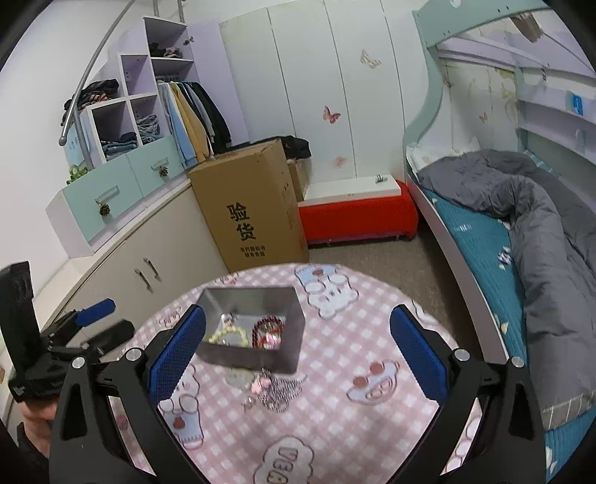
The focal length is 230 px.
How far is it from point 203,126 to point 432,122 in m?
1.539

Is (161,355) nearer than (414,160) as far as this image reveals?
Yes

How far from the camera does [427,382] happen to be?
2.49 inches

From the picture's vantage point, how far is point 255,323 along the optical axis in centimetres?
32.7

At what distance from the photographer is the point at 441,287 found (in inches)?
43.22

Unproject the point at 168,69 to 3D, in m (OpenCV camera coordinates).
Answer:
(-0.898, -1.204, 1.063)

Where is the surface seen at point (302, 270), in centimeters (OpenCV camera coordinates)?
(0.9, 4.9, 40.8)

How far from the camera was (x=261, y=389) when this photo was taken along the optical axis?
9.20 inches

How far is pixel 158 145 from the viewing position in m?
0.964

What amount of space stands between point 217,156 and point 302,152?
1.766 feet

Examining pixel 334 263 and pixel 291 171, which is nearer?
pixel 291 171

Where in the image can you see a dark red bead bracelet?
[266, 330]

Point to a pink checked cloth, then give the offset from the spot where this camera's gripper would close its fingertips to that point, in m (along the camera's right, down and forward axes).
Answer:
(335, 372), offset (0.044, 0.118, 0.111)

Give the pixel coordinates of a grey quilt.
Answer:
[540, 231]

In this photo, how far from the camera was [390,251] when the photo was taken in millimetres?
1456

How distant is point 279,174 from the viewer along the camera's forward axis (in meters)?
1.111

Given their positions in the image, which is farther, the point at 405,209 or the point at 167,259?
the point at 405,209

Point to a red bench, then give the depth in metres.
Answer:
(358,216), 1.421 metres

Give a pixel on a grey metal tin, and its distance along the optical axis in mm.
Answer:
[257, 354], 227 mm

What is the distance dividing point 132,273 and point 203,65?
1474 millimetres

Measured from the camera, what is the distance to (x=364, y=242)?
159.1 centimetres

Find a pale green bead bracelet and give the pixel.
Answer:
(227,335)

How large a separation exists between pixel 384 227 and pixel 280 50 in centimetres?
142.8
